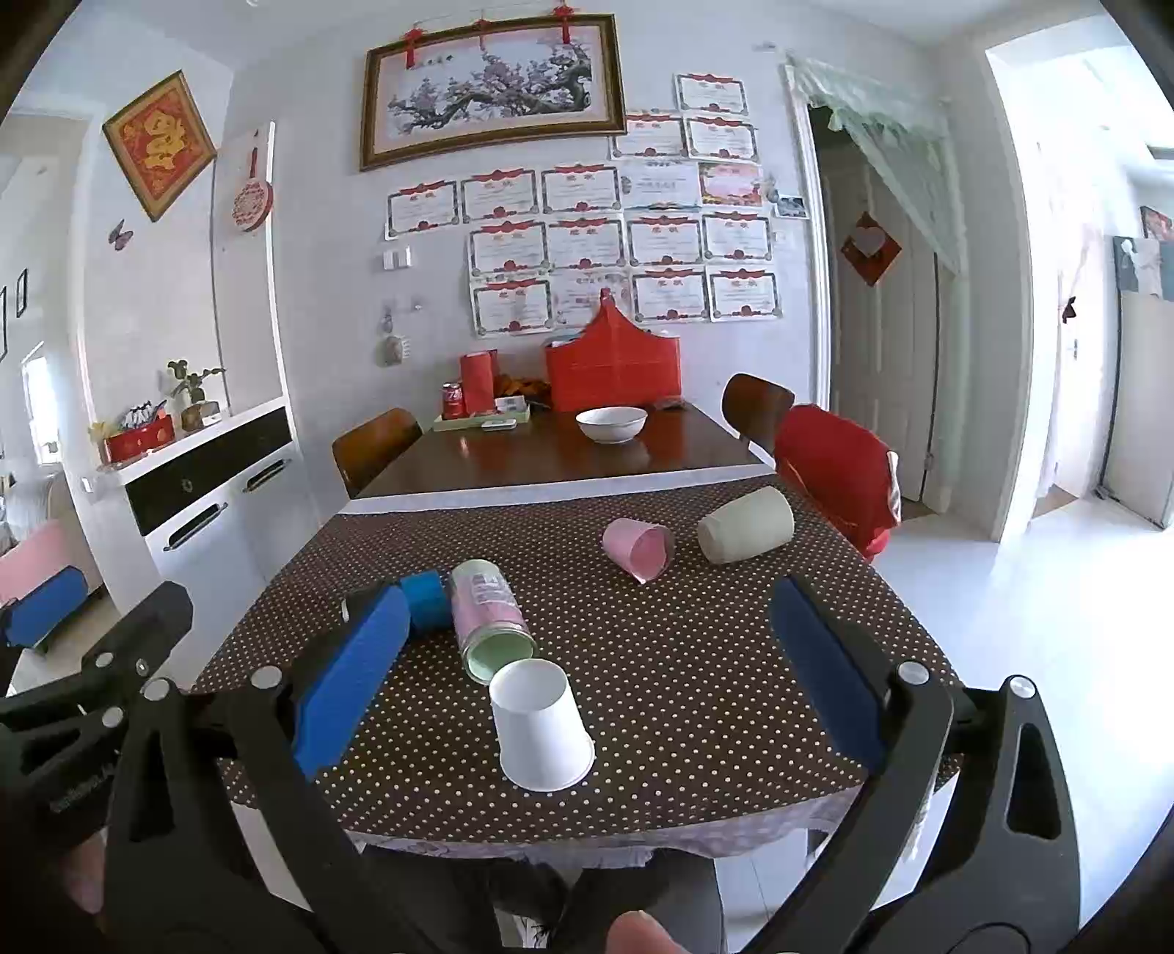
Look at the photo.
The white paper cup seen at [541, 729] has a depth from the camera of 25.1cm.
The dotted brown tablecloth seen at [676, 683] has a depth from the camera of 36.3cm.
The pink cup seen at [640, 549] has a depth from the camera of 52.0cm.
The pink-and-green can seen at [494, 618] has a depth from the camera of 37.6cm.
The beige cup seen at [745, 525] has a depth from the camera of 51.0cm.
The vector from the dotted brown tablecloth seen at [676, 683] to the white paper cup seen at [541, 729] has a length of 15.8cm.
